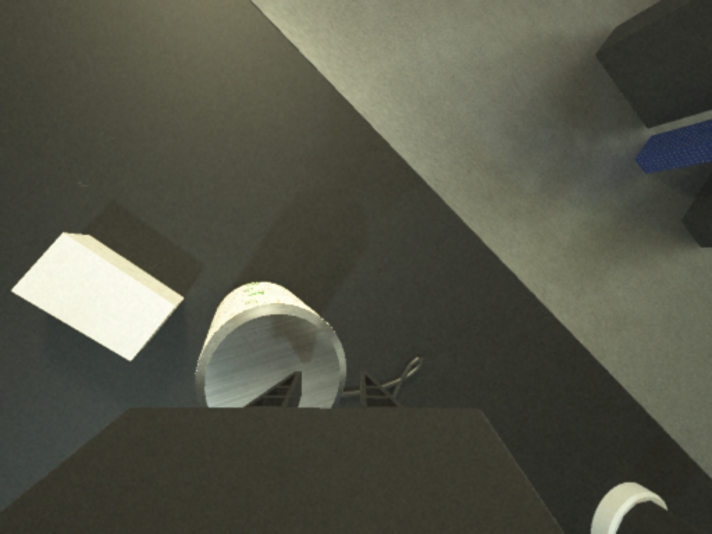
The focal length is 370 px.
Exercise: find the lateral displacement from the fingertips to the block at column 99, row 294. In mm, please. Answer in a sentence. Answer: The side-to-side move that centers the gripper on the block at column 99, row 294 is 136mm left.
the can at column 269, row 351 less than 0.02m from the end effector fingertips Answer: No
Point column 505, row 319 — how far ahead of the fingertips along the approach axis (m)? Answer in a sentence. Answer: To be level with point column 505, row 319, the gripper must still advance 0.192m.
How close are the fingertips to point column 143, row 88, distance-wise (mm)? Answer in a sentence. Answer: The Euclidean distance from the gripper fingertips to point column 143, row 88 is 234mm.
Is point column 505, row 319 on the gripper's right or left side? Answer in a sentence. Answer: In this image, point column 505, row 319 sits on the gripper's right.
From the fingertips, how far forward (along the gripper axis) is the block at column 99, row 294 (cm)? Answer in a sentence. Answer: Measured along the approach axis, the fingertips are short of the block at column 99, row 294 by 6.5cm.
